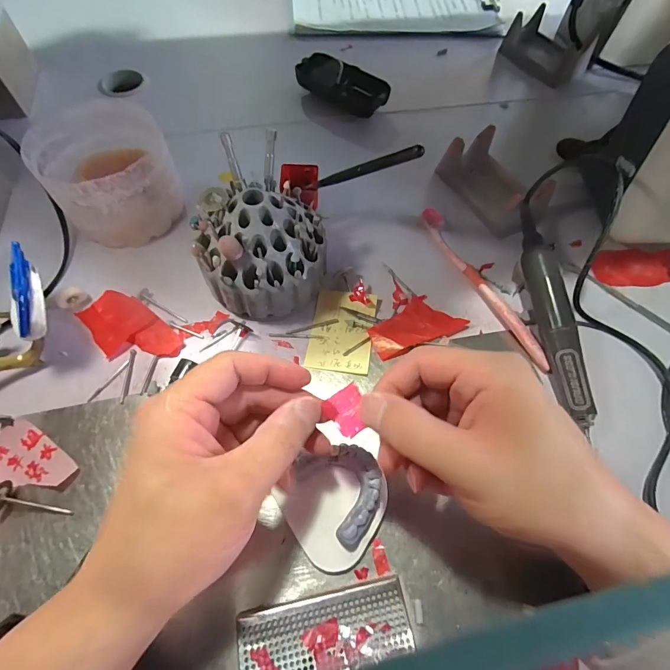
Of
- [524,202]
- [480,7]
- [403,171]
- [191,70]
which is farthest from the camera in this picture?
[480,7]

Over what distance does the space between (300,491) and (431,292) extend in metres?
0.20

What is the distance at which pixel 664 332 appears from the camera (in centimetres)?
33.1

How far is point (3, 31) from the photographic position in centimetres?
41.0

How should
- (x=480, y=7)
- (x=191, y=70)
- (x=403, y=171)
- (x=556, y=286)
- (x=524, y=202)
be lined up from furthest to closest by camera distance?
(x=480, y=7), (x=191, y=70), (x=403, y=171), (x=524, y=202), (x=556, y=286)

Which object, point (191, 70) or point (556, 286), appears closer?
point (556, 286)

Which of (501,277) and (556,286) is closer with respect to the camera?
(556,286)

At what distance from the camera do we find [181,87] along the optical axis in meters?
0.47

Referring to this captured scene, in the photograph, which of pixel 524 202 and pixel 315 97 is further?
pixel 315 97

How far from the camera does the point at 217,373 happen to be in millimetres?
184

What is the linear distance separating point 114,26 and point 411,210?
49.7 centimetres

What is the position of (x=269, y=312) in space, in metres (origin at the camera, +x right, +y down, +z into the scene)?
(-0.053, -0.018, 0.312)

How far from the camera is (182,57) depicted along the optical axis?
1.647 ft

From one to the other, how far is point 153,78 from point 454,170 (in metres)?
0.38

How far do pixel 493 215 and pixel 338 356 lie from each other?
0.22m

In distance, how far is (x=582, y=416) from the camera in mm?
290

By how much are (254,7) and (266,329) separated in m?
0.56

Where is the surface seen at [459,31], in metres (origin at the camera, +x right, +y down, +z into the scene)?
(0.175, -0.428, 0.542)

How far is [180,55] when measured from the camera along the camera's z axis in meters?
0.50

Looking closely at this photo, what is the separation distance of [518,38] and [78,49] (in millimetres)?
575

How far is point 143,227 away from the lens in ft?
1.11

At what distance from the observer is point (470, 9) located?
0.57 meters

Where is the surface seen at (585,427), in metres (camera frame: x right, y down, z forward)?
(0.190, 0.070, 0.291)
